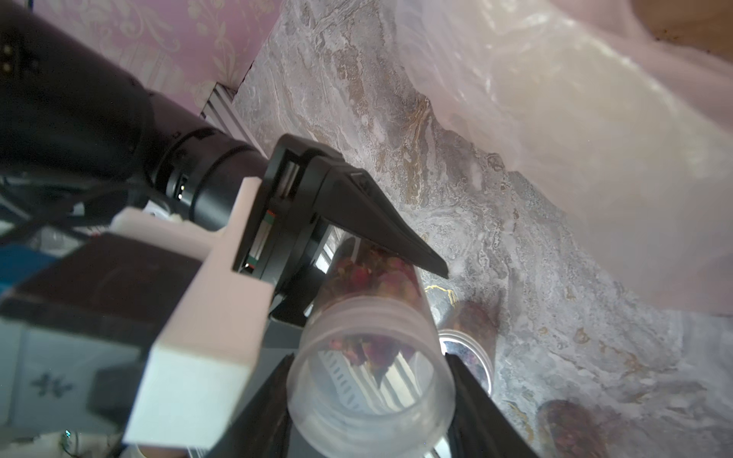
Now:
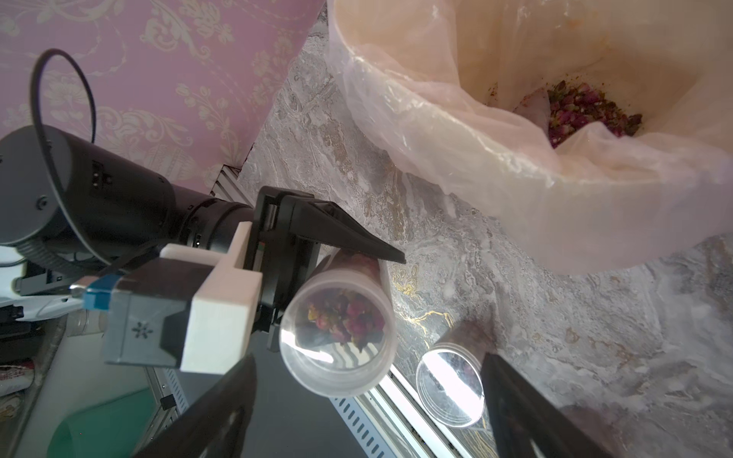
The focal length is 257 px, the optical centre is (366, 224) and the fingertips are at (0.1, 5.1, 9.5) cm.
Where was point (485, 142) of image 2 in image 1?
[678, 110]
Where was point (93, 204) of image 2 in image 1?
[3, 105]
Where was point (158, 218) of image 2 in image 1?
[128, 139]
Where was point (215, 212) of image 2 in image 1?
[212, 150]
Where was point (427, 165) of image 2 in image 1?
[509, 128]
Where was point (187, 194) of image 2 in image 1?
[173, 113]
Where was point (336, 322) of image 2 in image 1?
[354, 344]
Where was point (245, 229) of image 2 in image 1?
[252, 191]
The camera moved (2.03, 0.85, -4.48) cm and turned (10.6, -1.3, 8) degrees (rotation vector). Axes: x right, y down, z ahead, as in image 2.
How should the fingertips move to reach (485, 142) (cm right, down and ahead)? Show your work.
Same point in image 1: (678, 110)
Lens distortion: small
Corrected for the turn = (678, 110) rotated by (-10.6, 1.3, -8) degrees = (653, 121)
Shift in x = 653 − 485 = 168 px
Pixels from centre = 653 − 366 = 287 px
Depth = (focal length × move right − pixels from centre × move ahead) ÷ shift = (257 × 2.03 − 287 × (-4.48)) ÷ 168 = (521.71 − (-1285.76)) ÷ 168 = 1807.47 ÷ 168 = 10.8 cm
Right of the camera ≈ 5.0 cm
Down from the camera ≈ -3.2 cm
From the fingertips = (right, down, depth) − fingertips = (5.0, -3.2, 10.8) − (0.1, 5.1, 9.5) = (4.9, -8.3, 1.3) cm
Between the fingers? no
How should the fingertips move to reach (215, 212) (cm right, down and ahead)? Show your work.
Same point in image 1: (212, 150)
Lens distortion: small
Corrected for the turn = (212, 150) rotated by (-10.6, 1.3, -8) degrees = (219, 220)
Shift in y = 220 − 212 = 8 px, too small to triangulate
Depth by eye ≈ 19.0 cm
Right of the camera = (x − centre x) × depth ÷ focal length = (215 − 366) × 19.0 ÷ 257 = -11.2 cm
Down from the camera = (y − centre y) × depth ÷ focal length = (212 − 224) × 19.0 ÷ 257 = -0.9 cm
From the fingertips = (right, down, depth) − fingertips = (-11.2, -0.9, 19.0) − (0.1, 5.1, 9.5) = (-11.3, -6.0, 9.5) cm
Between the fingers? no
